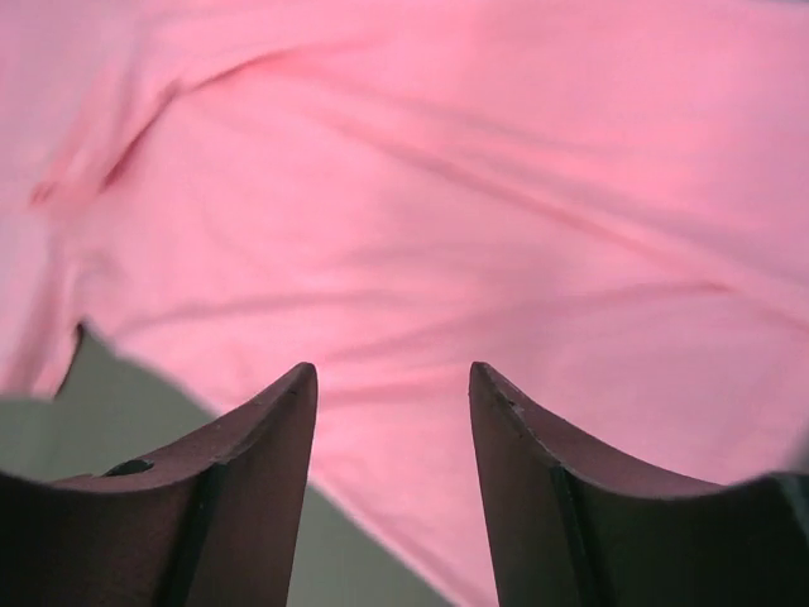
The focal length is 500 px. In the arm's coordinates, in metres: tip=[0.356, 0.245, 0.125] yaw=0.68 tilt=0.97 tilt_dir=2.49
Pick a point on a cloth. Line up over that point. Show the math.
Cloth: pixel (388, 192)
Where the gripper would land: (464, 360)
Offset right in the picture ≈ -0.040 m
Offset up in the picture ≈ 0.088 m
Picture right, in the arm's axes = (cos(yaw), sin(yaw)) = (cos(0.68), sin(0.68)) = (0.778, 0.629)
Picture up, in the arm's axes = (-sin(yaw), cos(yaw)) = (-0.629, 0.778)
Move = offset right * picture right + offset up * picture up = -0.040 * (0.778, 0.629) + 0.088 * (-0.629, 0.778) = (-0.086, 0.043) m
Goal = tip + move = (0.356, 0.245) + (-0.086, 0.043) = (0.270, 0.288) m
Distance to move = sqrt((-0.086)^2 + 0.043^2) = 0.096 m
Lined up before moving (within 0.02 m)? 0.096 >= 0.02, so no
